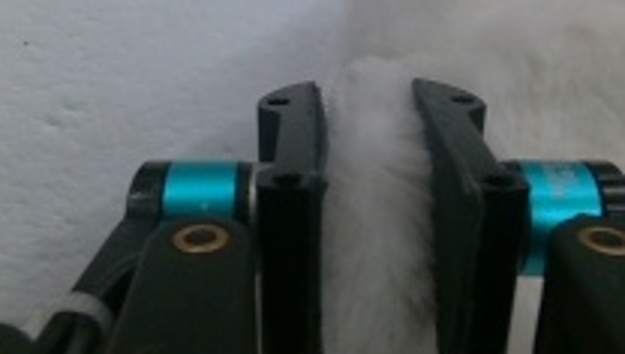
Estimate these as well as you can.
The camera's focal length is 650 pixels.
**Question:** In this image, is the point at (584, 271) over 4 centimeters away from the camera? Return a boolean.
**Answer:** True

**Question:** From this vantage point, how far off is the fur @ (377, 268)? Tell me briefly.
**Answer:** About 9.8 centimeters from the camera.

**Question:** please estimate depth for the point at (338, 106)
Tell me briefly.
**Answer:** 11.4 centimeters.

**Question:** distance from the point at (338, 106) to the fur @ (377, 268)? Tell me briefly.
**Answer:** Roughly 3.1 centimeters.

